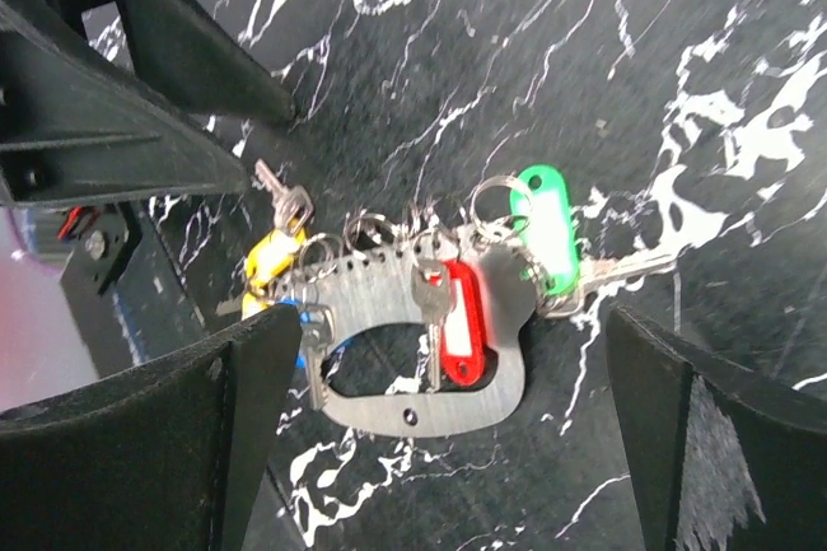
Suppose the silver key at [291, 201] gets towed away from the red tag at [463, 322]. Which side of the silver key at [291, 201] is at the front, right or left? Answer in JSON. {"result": "left"}
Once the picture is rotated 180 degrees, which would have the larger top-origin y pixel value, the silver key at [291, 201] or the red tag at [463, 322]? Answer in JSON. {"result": "the silver key"}
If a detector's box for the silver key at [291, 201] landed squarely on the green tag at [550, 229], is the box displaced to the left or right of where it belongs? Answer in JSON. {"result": "right"}
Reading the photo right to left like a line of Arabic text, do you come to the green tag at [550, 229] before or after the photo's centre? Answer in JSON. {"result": "before"}
